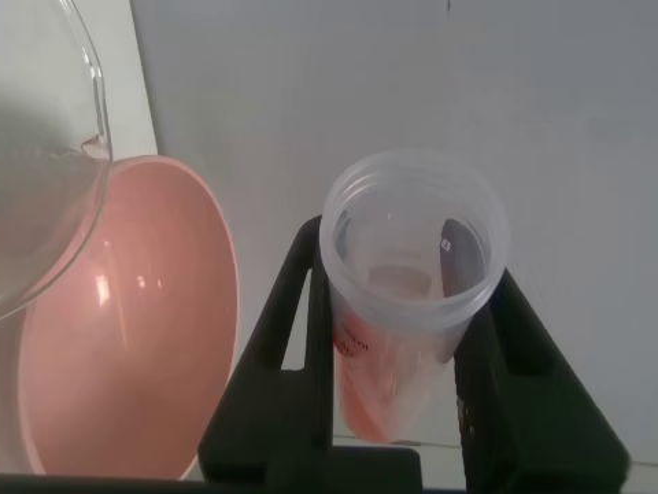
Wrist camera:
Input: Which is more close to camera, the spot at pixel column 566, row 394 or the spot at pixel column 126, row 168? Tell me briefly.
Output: The spot at pixel column 566, row 394 is closest.
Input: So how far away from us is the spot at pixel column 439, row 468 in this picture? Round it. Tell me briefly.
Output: The spot at pixel column 439, row 468 sits about 36 centimeters away.
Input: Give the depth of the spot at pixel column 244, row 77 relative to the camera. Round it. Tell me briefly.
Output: I'd estimate 28 centimeters.
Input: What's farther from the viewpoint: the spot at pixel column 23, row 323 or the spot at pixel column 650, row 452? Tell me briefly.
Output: the spot at pixel column 650, row 452
